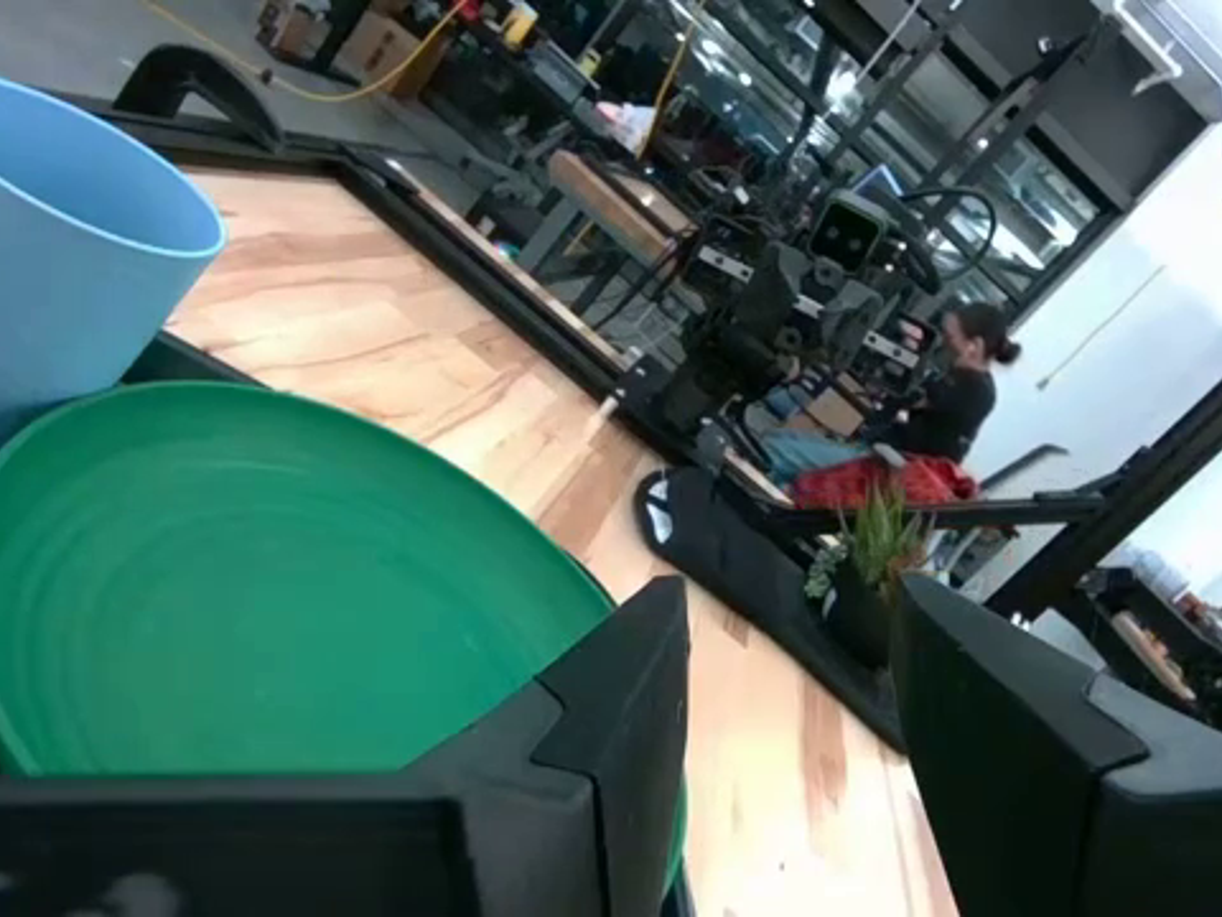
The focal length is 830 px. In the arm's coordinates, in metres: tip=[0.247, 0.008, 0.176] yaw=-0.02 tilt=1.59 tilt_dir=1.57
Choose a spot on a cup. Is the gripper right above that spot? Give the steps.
Cup: at (54, 230)
Spot straight below the gripper: below the image
Gap right in the image: about -0.171 m
Gap up in the image: about 0.130 m
Image right, in the arm's axes = (cos(yaw), sin(yaw)) = (cos(-0.02), sin(-0.02)) = (1.000, -0.020)
Image up, in the arm's axes = (-sin(yaw), cos(yaw)) = (0.020, 1.000)
Move = gap right * image right + gap up * image up = -0.171 * (1.000, -0.020) + 0.130 * (0.020, 1.000) = (-0.168, 0.133) m
Target = tip + move = (0.247, 0.008) + (-0.168, 0.133) = (0.079, 0.141) m
Distance to move = sqrt((-0.168)^2 + 0.133^2) = 0.214 m
Lined up (within 0.02 m)? 0.214 >= 0.02, so no
